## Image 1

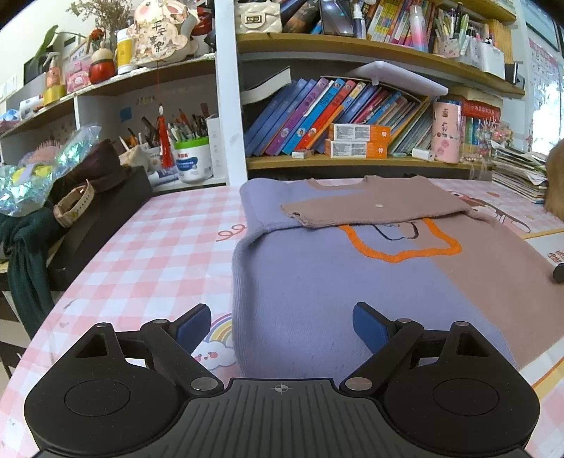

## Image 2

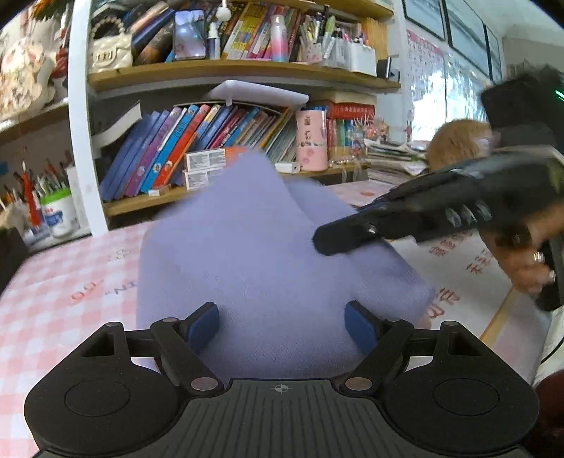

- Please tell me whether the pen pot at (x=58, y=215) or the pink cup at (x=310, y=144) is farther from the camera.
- The pink cup.
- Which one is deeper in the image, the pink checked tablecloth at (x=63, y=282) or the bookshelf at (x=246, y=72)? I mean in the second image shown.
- The bookshelf.
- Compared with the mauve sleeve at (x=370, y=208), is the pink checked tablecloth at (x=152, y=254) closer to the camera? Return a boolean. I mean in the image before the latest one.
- True
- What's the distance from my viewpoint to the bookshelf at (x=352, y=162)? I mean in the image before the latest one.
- Approx. 565 mm.
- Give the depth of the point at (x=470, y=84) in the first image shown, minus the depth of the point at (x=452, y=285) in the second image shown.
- 300 mm.
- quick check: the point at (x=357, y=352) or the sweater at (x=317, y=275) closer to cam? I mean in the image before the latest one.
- The point at (x=357, y=352).
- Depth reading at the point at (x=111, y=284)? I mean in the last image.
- Approx. 282 mm.
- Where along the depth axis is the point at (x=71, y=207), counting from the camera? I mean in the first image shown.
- Approx. 365 mm.
